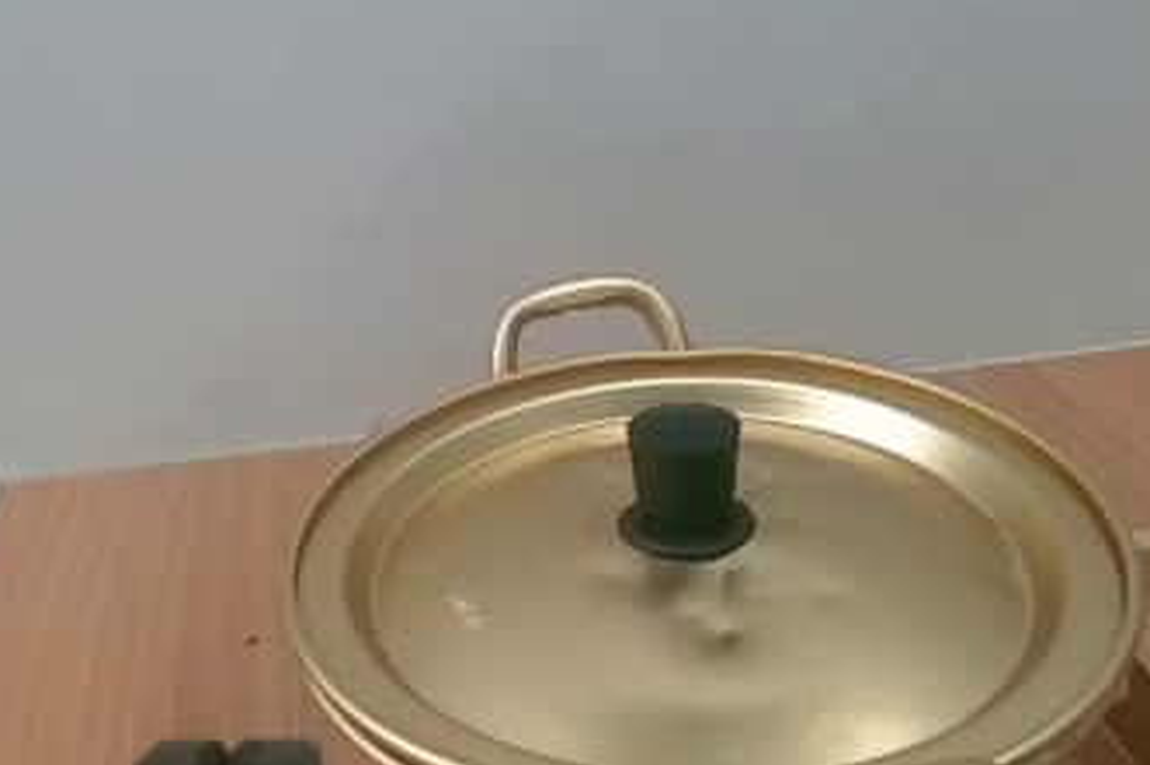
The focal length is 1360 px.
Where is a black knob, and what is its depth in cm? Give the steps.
Location: (682, 516)
Endpoints: (687, 405), (687, 561)
Size in the image = 561 - 405 = 156 px
Real size ≈ 3.2 cm
Depth = focal length · real size / size in the image = 1360 · 3.2 / 156 = 27.9 cm
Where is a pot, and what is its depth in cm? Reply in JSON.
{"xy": [713, 651], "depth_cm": 24.9}
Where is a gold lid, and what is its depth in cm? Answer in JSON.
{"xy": [929, 599], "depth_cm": 25.8}
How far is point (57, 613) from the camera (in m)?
0.424
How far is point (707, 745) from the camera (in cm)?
23.1
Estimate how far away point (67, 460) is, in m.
0.502
